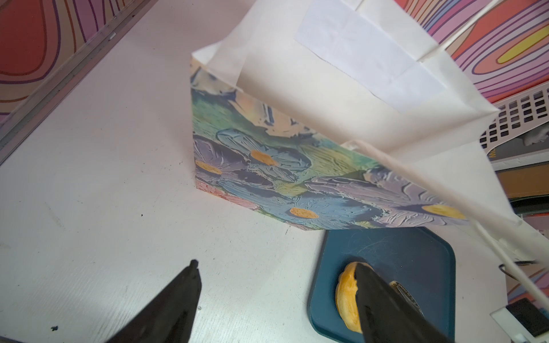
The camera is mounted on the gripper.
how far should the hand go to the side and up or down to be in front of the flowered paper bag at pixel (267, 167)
0.5 cm to the left and 3.0 cm up.
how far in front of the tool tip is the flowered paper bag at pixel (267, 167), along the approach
5.5 cm.
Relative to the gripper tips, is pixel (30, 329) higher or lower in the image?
Lower.
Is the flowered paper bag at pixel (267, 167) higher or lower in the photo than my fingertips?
Higher.
